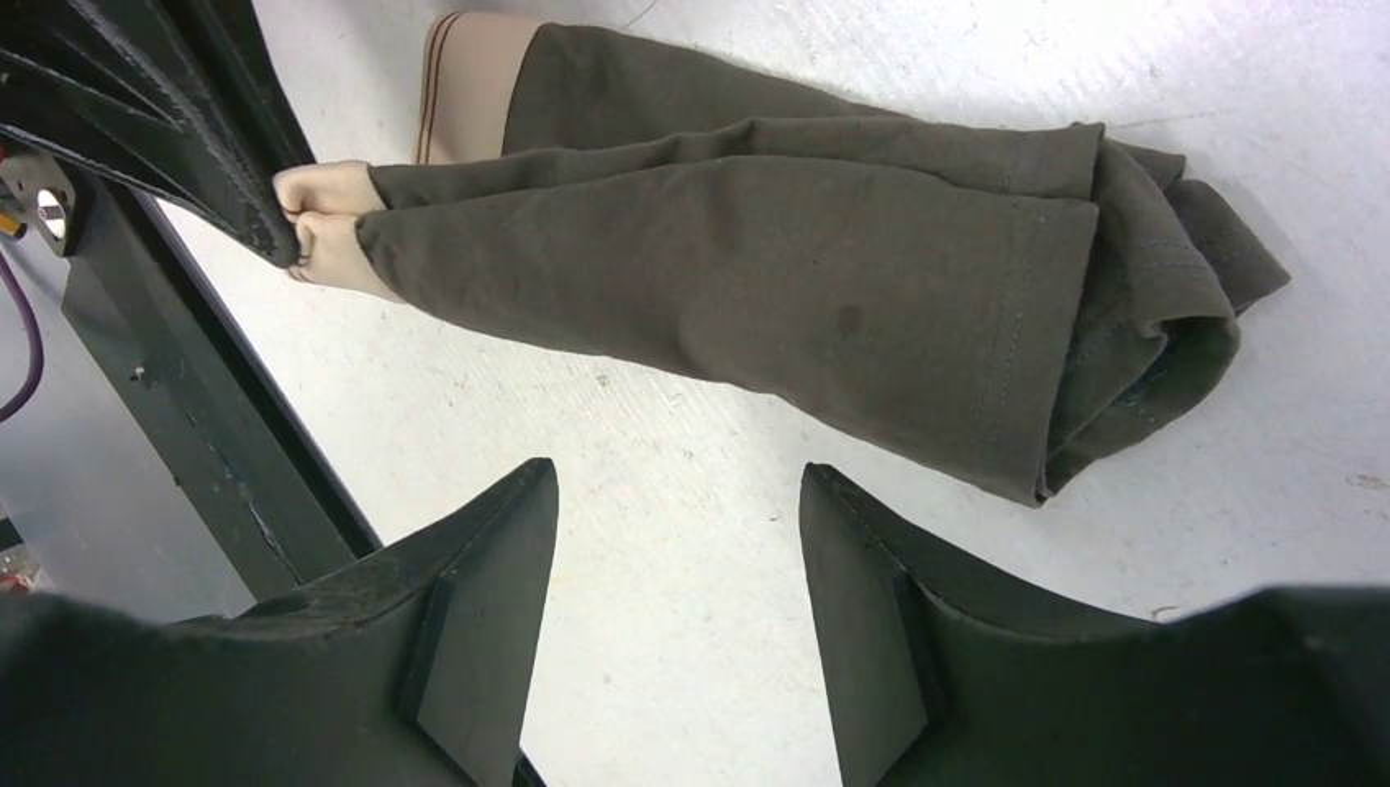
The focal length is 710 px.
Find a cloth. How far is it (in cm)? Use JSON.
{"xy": [977, 287], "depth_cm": 16.0}
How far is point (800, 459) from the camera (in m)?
0.240
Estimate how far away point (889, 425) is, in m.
0.175
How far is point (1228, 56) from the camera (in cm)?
15.4
